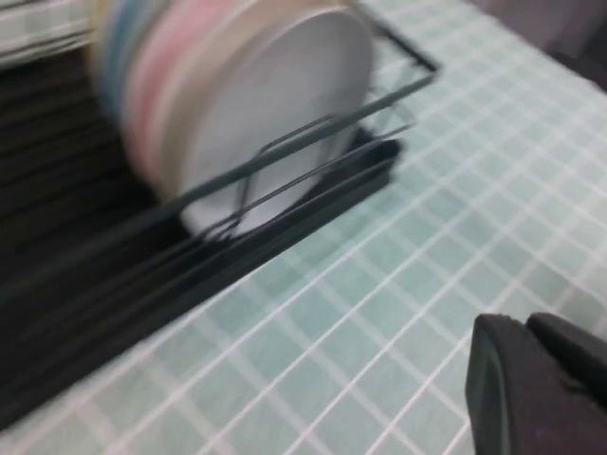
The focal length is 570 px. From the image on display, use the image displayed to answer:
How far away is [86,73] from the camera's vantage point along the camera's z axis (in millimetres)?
566

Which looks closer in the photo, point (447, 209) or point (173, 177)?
point (173, 177)

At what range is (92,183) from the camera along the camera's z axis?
482 millimetres

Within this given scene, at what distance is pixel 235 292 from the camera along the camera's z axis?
0.45 m

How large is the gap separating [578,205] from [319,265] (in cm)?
27.5

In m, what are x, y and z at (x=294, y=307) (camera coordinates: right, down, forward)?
(-0.002, 0.057, 0.447)

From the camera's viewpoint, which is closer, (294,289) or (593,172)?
(294,289)

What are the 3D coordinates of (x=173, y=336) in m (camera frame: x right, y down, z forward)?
(-0.092, 0.075, 0.425)

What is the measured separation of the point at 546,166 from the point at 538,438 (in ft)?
1.89

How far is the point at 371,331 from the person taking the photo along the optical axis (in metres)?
0.44

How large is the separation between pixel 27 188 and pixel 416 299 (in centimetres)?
32.7

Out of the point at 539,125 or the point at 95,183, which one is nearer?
the point at 95,183

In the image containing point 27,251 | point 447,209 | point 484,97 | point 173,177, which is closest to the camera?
point 173,177

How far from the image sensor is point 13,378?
0.35 m

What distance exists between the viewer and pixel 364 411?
40.3cm

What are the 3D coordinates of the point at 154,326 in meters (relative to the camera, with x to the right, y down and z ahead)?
(-0.103, 0.066, 0.416)

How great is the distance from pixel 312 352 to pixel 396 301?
0.09 metres

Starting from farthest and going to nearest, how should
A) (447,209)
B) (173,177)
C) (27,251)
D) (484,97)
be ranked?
(484,97) → (447,209) → (27,251) → (173,177)

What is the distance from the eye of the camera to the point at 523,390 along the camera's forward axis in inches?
3.33

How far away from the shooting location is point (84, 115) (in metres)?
0.53

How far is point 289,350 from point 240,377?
0.138 feet

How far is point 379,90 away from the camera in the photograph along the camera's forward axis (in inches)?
24.88

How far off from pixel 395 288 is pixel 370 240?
0.169ft
